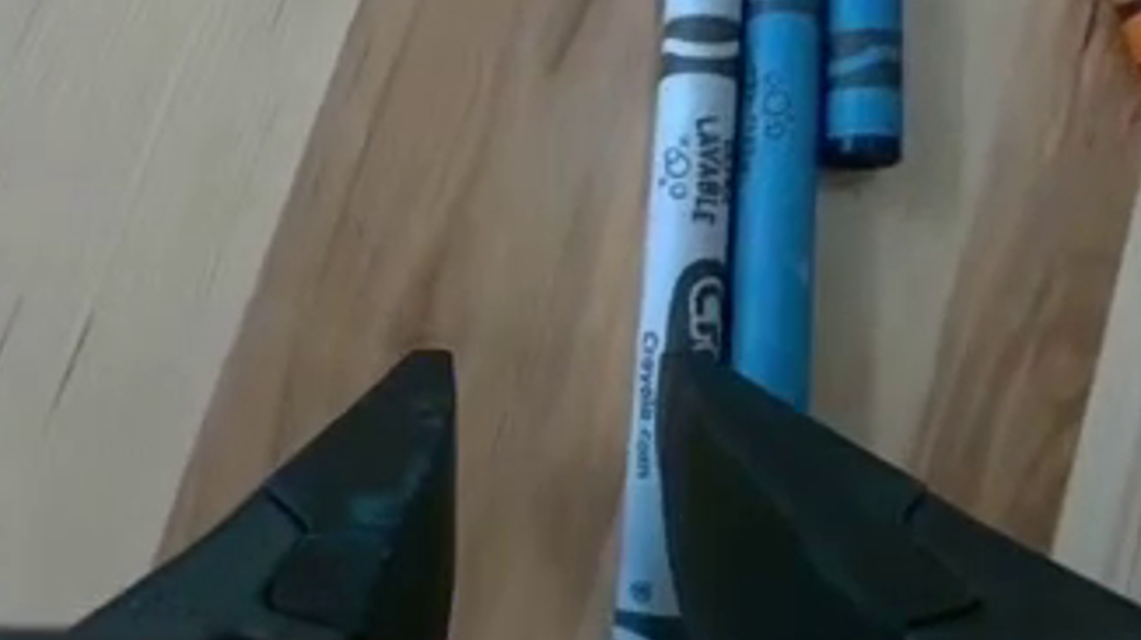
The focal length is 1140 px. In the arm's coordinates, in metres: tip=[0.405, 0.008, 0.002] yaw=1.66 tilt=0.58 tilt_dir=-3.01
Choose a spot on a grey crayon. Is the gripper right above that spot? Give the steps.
Grey crayon: pixel (670, 323)
Where the gripper would land: (565, 416)
Error right in the image ≈ 0.011 m
Error up in the image ≈ 0.009 m
Image right, in the arm's axes = (cos(yaw), sin(yaw)) = (cos(1.66), sin(1.66)) = (-0.089, 0.996)
Image up, in the arm's axes = (-sin(yaw), cos(yaw)) = (-0.996, -0.089)
Move = error right × image right + error up × image up = 0.011 × (-0.089, 0.996) + 0.009 × (-0.996, -0.089) = (-0.010, 0.010) m
New position = tip + move = (0.405, 0.008) + (-0.010, 0.010) = (0.395, 0.018) m
Length of the move = √((-0.010)² + 0.010²) = 0.014 m
Lined up (within 0.02 m)? 0.014 < 0.02, so yes
